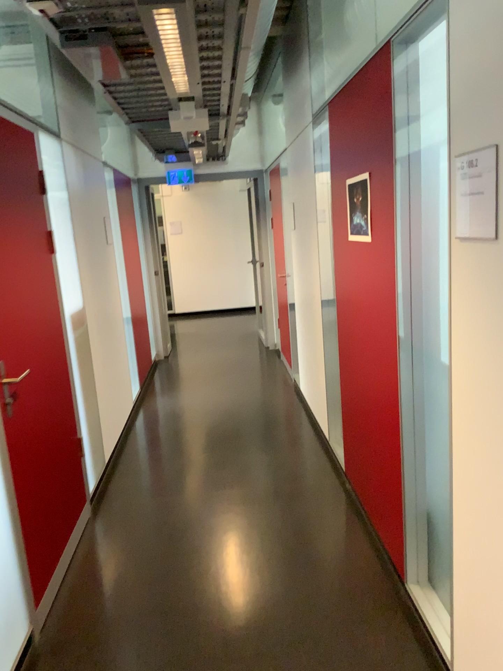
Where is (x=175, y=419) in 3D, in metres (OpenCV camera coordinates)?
(-0.63, 0.76, 4.66)

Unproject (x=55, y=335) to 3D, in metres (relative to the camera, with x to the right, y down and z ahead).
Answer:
(-0.99, 0.04, 2.81)

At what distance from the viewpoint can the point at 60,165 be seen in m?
3.27

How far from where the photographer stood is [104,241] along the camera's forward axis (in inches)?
166

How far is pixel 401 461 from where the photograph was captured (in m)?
2.21

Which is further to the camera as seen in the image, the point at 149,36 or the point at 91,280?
the point at 91,280

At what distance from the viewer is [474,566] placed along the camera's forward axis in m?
1.56

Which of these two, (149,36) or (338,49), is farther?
(338,49)

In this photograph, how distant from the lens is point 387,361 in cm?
223

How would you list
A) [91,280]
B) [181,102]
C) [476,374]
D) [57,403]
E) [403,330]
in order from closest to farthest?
1. [476,374]
2. [403,330]
3. [57,403]
4. [181,102]
5. [91,280]

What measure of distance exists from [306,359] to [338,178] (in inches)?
75.3

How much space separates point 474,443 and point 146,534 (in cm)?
198

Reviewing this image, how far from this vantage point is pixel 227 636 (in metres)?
2.17

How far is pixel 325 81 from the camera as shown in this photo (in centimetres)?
353

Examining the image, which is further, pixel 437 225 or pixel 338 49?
pixel 338 49

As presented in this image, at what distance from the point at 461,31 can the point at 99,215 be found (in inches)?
131

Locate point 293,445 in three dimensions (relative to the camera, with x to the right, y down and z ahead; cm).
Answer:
(31, 84, 396)

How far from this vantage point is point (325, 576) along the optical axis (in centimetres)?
248

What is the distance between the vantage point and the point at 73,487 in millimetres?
2932

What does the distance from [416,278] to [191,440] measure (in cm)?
260

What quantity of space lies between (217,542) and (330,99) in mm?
2395

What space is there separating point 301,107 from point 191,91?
4.10 feet

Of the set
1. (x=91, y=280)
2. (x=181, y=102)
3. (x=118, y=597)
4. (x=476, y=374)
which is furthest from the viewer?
(x=91, y=280)
